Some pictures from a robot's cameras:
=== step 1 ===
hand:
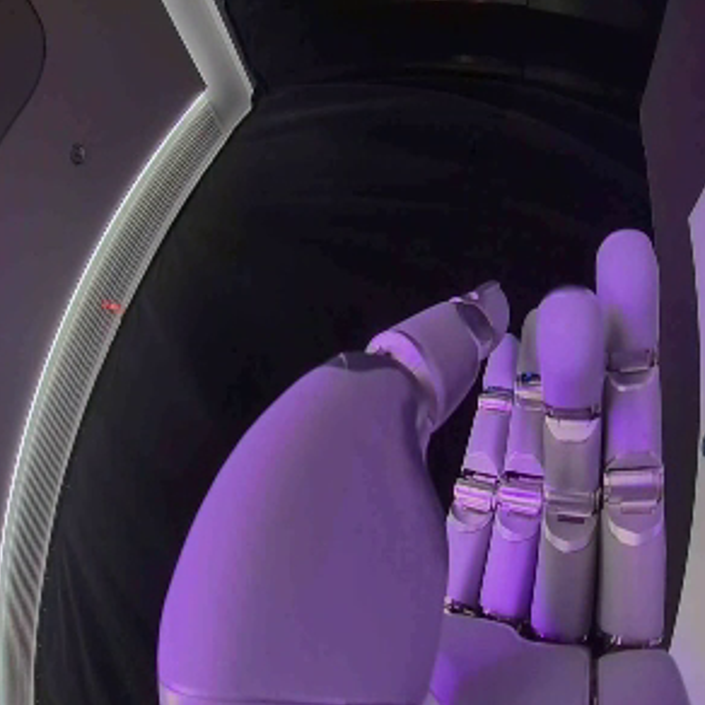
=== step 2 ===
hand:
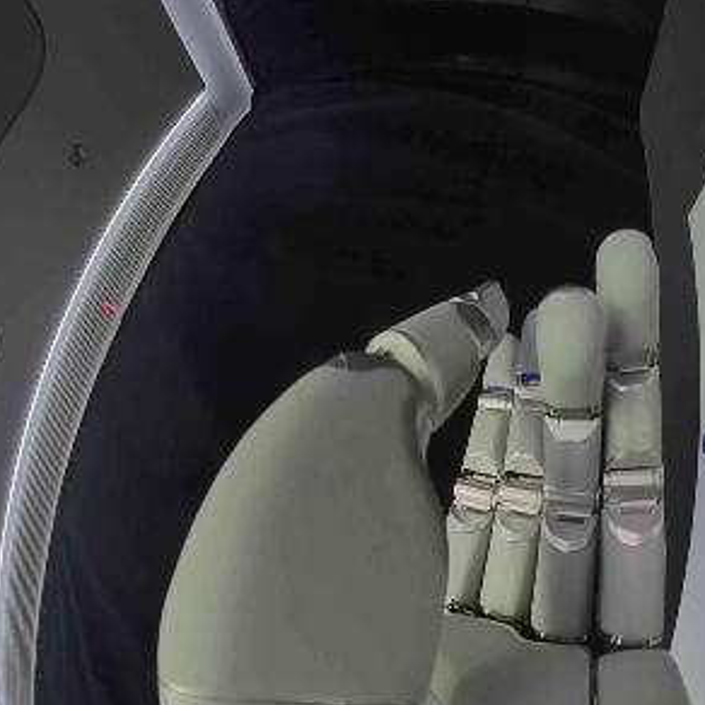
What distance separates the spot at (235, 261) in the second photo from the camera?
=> 101.4 cm from the camera.
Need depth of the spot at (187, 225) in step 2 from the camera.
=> 122.9 cm or so.
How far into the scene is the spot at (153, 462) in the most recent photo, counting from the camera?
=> About 85.9 cm.
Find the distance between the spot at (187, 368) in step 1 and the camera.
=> I'd estimate 92.7 cm.
